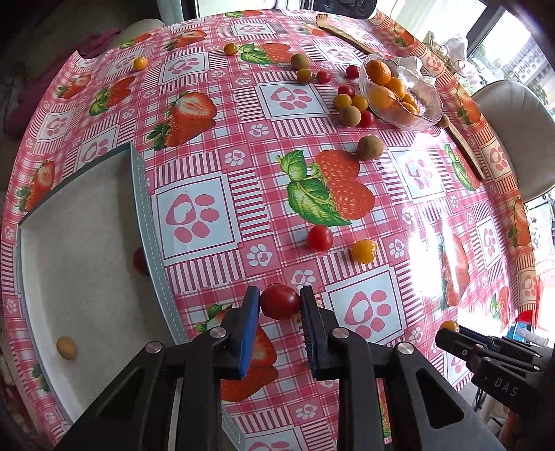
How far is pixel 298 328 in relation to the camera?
164 mm

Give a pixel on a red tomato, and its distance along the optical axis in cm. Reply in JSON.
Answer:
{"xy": [280, 301], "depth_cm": 11.2}

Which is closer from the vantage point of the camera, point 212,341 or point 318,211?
point 212,341

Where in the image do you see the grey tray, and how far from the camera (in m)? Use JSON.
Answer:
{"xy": [146, 198], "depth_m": 0.158}

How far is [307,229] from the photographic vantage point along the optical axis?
0.18 m

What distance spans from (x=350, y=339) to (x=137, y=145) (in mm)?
257

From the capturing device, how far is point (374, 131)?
21.8cm

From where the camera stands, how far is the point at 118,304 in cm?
14.4

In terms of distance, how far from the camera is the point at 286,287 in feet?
0.39

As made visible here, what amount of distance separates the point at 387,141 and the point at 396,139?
0.02 metres

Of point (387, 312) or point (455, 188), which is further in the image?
point (455, 188)

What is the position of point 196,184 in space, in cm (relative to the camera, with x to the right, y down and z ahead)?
(-7.6, -4.8, 18.0)

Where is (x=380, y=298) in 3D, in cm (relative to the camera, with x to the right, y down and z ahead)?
(9.3, 5.7, 17.6)

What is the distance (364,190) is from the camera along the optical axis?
197mm

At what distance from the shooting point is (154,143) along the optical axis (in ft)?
0.61

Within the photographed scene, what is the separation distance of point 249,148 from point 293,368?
0.671 ft

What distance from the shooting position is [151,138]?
0.19 m

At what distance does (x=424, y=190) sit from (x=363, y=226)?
106 mm
